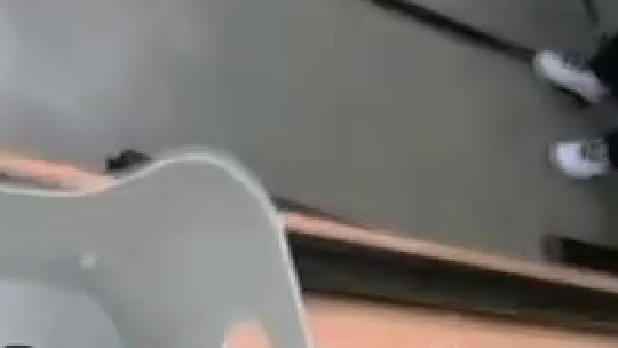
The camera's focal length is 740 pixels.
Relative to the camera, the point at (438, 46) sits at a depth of two hundred twenty-five centimetres.
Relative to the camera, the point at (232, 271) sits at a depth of twenty centimetres.
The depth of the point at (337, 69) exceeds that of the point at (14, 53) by sixty-two centimetres.
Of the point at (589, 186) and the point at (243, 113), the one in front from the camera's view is the point at (243, 113).
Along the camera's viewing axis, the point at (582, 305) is forty-two centimetres out.
